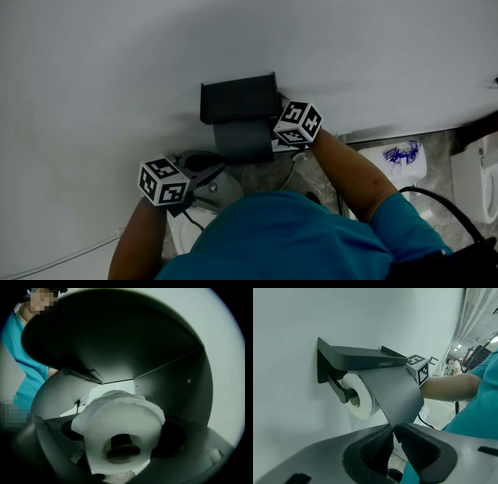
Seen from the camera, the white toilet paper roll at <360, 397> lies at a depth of 16.0 cm.
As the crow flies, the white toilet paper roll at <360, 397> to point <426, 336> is 65.8 cm.
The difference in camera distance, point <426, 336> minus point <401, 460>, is -35.7 cm.
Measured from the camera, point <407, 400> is 13.7 cm away.
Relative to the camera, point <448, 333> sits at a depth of 120.6 cm.
